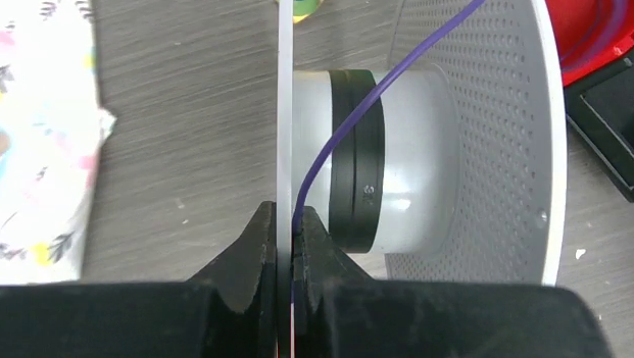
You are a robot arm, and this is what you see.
estimated depth of the surface at (x=608, y=253): 42 centimetres.
farthest of the surface at (x=142, y=1) and the surface at (x=355, y=244): The surface at (x=142, y=1).
real distance the surface at (x=142, y=1) to the surface at (x=409, y=231): 34 centimetres.
depth to the surface at (x=409, y=231): 17 centimetres.
the surface at (x=340, y=331)–the surface at (x=608, y=253) distance: 48 centimetres.
the surface at (x=161, y=143) farther than the surface at (x=340, y=331) by: 36 centimetres.
